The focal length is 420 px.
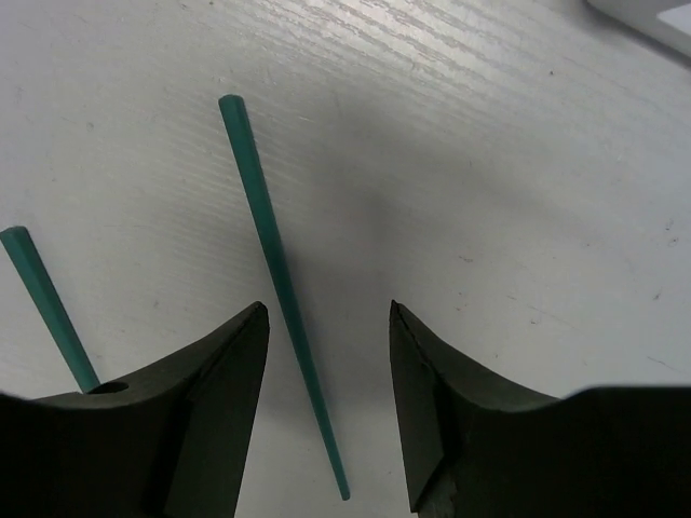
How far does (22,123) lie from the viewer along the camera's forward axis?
0.14 meters

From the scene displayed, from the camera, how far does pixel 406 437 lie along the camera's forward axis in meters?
0.11

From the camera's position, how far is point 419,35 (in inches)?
5.14

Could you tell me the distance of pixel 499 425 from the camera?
0.153ft

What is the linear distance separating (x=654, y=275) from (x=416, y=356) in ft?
0.40

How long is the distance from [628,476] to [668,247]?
16.2 centimetres

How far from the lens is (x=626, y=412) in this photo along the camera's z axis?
33mm

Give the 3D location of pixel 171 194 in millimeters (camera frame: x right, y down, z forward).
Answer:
(-63, -26, 152)

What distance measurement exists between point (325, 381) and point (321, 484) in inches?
2.49

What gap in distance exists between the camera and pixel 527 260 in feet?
0.52

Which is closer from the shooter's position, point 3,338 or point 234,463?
point 234,463

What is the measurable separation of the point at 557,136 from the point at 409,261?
0.07m

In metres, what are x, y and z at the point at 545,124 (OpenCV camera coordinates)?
(0.067, -0.047, 0.140)

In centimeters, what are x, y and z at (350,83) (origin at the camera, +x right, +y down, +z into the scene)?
(0.1, -5.9, 13.7)

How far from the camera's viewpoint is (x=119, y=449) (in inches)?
2.10

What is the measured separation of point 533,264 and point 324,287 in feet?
0.26

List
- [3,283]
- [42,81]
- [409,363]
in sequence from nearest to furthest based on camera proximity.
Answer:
[409,363], [42,81], [3,283]

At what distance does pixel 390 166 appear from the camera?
0.481 ft

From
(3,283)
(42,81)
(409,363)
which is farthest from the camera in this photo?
(3,283)

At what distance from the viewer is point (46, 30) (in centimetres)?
13.2

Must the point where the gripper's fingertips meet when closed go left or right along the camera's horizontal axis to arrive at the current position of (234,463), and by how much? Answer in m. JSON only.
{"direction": "left", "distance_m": 0.021}

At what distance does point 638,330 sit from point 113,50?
8.62 inches

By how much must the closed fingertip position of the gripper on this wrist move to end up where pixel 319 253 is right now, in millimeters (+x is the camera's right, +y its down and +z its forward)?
(-4, -21, 11)

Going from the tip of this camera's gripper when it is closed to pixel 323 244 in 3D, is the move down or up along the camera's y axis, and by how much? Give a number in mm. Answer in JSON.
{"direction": "up", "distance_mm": 24}

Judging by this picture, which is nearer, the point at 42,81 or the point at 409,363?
the point at 409,363

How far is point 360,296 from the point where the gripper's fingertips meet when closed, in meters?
0.02

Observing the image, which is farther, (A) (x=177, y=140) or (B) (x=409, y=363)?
(A) (x=177, y=140)
